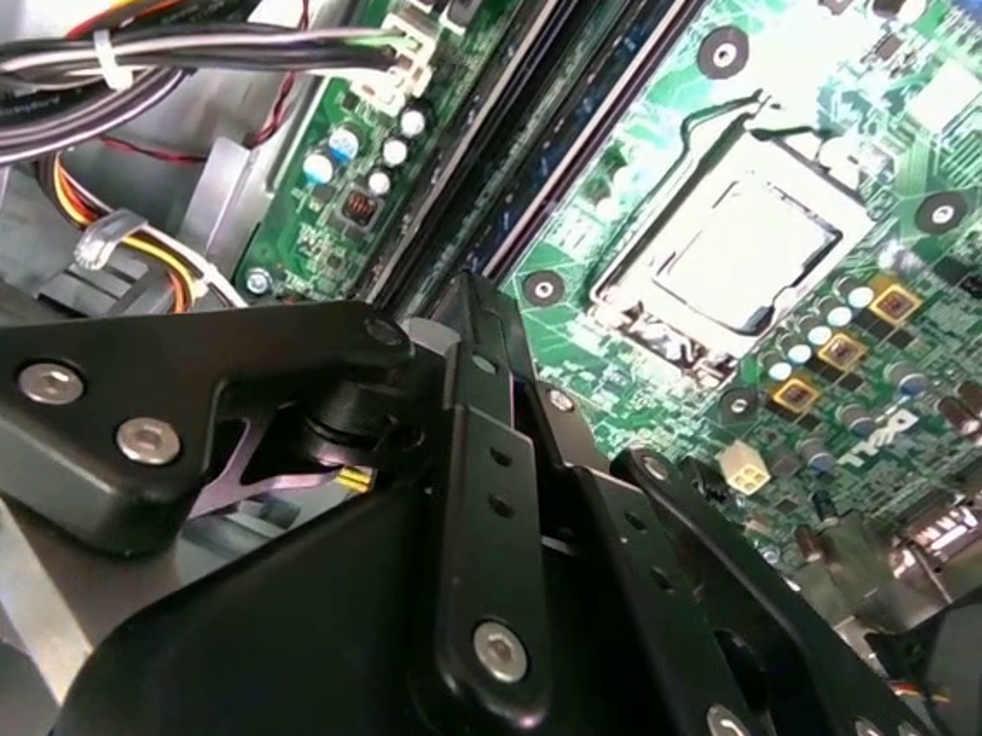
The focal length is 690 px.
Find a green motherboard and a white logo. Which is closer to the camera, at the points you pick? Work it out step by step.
Green motherboard: at (749, 290), depth ≈ 19.1 cm
White logo: at (903, 419), depth ≈ 21.5 cm
Depths: 19.1 < 21.5
Answer: green motherboard
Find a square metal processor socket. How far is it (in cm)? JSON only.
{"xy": [752, 229], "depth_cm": 18.2}
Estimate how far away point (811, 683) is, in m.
0.08
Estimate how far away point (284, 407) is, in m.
0.11
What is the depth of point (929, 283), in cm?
19.1
